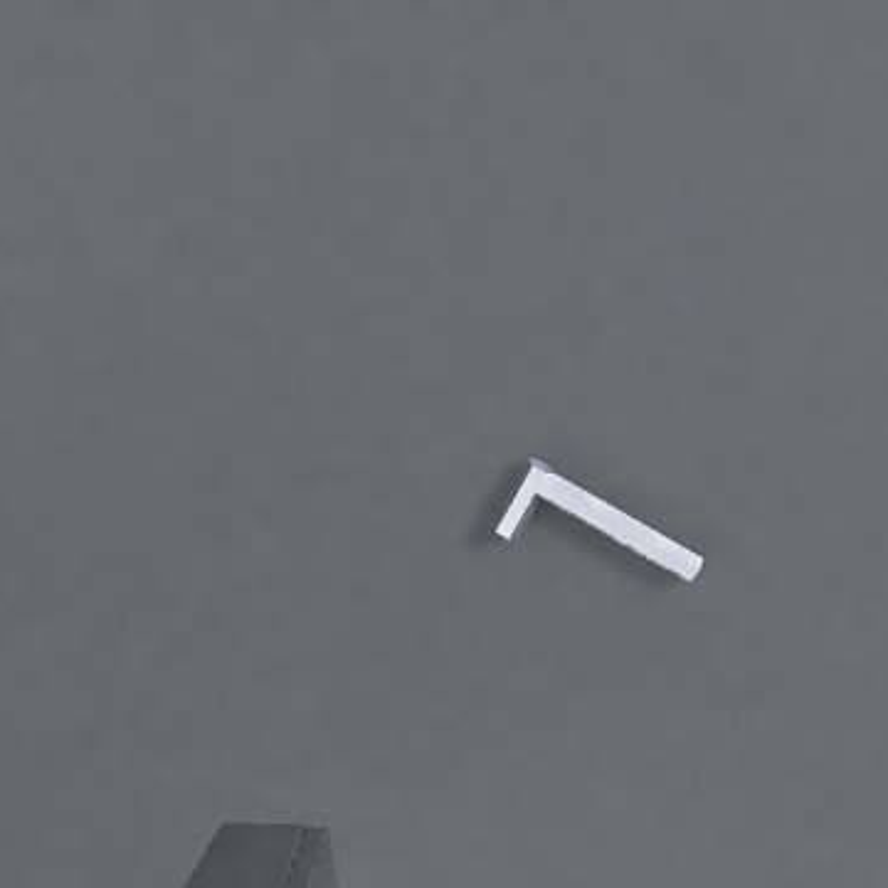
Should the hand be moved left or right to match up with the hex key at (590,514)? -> left
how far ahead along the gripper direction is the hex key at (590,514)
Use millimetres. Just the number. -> 102
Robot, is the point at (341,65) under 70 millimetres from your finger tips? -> no
